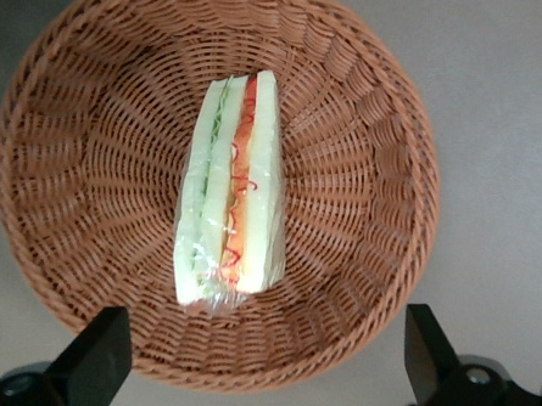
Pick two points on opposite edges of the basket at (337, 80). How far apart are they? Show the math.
True size ≈ 29.0 cm
Opposite edges: (26, 55), (408, 295)
Size in the image = √((408 − 26)² + (295 − 55)²) = 451 px
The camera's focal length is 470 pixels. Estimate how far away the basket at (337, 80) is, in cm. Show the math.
Depth = focal length × true size ÷ size in the image = 470 × 29.0 ÷ 451 = 30.2 cm
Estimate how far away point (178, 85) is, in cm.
33.6
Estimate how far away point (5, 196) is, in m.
0.309
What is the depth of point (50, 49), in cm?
28.8
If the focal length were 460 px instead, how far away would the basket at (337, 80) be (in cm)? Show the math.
Depth = focal length × true size ÷ size in the image = 460 × 29.0 ÷ 451 = 29.6 cm
